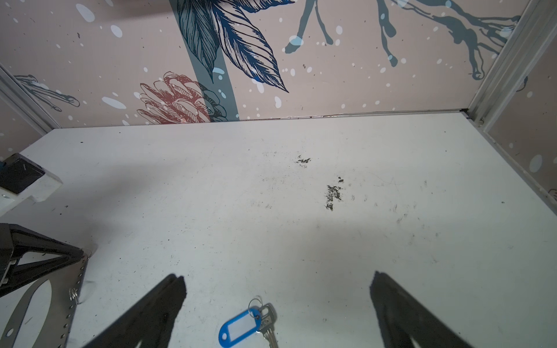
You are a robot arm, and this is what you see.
How far does the blue-tag key at (241,327) sit from the gripper fingertips? Reply in plain English.
The blue-tag key at (241,327) is located 171 millimetres from the end effector's fingertips.
